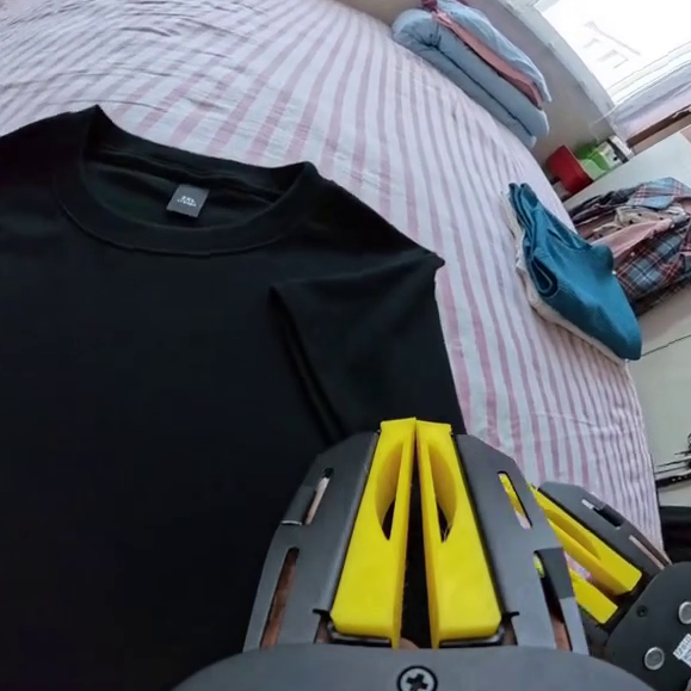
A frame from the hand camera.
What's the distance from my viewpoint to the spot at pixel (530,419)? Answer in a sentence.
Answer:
Seen from the camera, the spot at pixel (530,419) lies at a depth of 362 mm.
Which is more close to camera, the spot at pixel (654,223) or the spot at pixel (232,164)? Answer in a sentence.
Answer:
Between the spot at pixel (654,223) and the spot at pixel (232,164), the one that comes first in depth is the spot at pixel (232,164).
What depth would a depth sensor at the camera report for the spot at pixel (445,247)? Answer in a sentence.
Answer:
The z-distance from the camera to the spot at pixel (445,247) is 440 mm.
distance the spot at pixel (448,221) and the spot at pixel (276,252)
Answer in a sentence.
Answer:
Taking depth into account, the spot at pixel (448,221) and the spot at pixel (276,252) are 299 mm apart.
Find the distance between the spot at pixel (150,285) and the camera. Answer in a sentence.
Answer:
The distance from the camera to the spot at pixel (150,285) comes out to 224 mm.
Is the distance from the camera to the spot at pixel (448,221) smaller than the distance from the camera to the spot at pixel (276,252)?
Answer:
nope
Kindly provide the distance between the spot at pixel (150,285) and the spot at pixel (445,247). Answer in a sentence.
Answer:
The Euclidean distance from the spot at pixel (150,285) to the spot at pixel (445,247) measures 356 mm.
